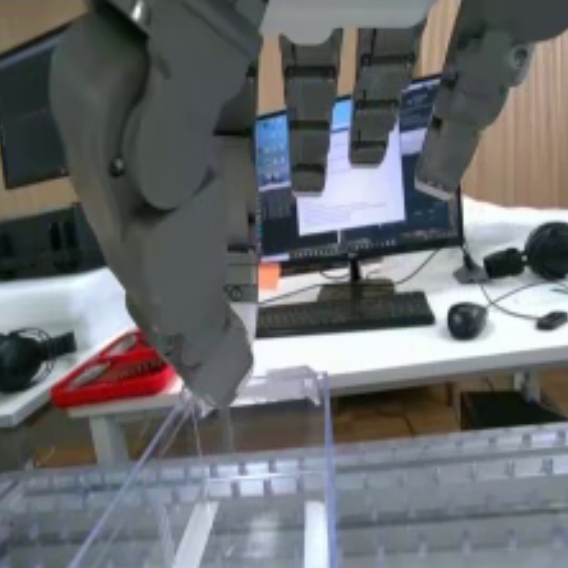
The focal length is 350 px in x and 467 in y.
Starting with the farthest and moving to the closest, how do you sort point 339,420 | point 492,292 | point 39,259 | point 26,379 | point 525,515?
point 339,420 → point 39,259 → point 492,292 → point 26,379 → point 525,515

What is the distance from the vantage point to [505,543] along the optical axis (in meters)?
0.20

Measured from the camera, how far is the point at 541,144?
2261 mm

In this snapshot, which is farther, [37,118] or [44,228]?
[37,118]

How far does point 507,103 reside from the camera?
2.24 m

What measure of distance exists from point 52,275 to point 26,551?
2.793ft

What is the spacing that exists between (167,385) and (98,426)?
128 mm

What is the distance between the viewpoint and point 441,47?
224.4 cm

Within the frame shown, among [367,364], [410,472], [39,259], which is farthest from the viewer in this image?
[39,259]

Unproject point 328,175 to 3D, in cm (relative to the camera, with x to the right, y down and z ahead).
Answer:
(11.7, -21.4, 91.6)

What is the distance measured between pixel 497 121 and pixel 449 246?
186.5 cm

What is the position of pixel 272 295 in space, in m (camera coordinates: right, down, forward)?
(-0.034, 0.026, 1.061)

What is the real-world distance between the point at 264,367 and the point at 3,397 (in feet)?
1.67

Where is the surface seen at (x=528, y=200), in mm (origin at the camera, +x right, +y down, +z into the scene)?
(1632, -418, 2302)

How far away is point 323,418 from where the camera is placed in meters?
0.25

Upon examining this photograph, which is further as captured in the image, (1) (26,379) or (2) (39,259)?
(2) (39,259)

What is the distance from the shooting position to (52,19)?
263.7 cm

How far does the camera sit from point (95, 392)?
57.8 cm

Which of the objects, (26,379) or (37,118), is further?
(37,118)

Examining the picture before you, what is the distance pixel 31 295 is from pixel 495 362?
3.297 ft

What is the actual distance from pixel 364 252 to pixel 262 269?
10.69 inches

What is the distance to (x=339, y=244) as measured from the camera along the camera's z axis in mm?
914

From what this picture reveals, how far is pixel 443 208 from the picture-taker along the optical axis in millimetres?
852
